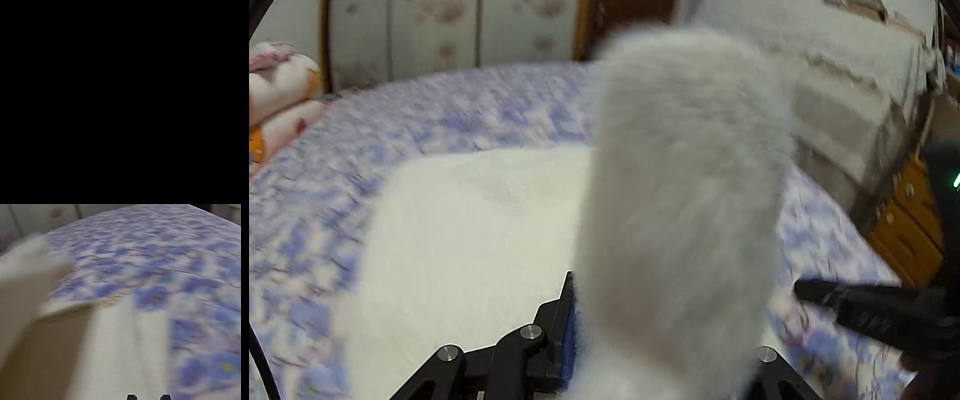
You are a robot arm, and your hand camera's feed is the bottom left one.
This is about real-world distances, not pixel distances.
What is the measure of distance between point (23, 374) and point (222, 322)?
0.954ft

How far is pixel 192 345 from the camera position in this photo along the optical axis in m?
0.212

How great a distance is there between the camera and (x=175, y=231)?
0.541 metres

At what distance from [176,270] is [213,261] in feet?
0.319

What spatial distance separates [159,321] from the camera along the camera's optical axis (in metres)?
0.259

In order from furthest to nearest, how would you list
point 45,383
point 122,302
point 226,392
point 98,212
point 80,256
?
point 98,212 > point 80,256 > point 122,302 > point 45,383 > point 226,392

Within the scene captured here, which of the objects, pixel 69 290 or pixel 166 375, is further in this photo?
pixel 69 290

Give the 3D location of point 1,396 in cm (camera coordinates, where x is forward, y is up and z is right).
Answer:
(21.7, -12.5, -18.8)

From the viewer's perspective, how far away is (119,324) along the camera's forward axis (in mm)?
267

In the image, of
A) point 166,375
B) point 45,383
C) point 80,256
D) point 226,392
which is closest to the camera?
point 226,392

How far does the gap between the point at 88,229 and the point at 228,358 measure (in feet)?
2.928

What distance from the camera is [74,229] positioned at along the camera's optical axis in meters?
1.053

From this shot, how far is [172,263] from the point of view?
393 mm

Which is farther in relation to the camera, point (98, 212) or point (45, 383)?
point (98, 212)

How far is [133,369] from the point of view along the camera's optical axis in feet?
0.648

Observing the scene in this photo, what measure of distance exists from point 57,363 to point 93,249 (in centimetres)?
42.2

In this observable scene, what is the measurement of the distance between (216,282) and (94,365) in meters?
0.228

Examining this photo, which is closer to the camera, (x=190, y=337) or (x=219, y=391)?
(x=219, y=391)

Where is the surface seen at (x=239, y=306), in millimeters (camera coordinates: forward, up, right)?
(235, 2, 169)

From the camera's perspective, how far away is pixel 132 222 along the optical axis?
78.5 cm

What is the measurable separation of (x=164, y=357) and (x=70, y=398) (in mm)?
122

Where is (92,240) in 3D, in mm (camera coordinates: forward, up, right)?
(700, 242, -111)

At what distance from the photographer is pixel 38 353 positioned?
0.264 m
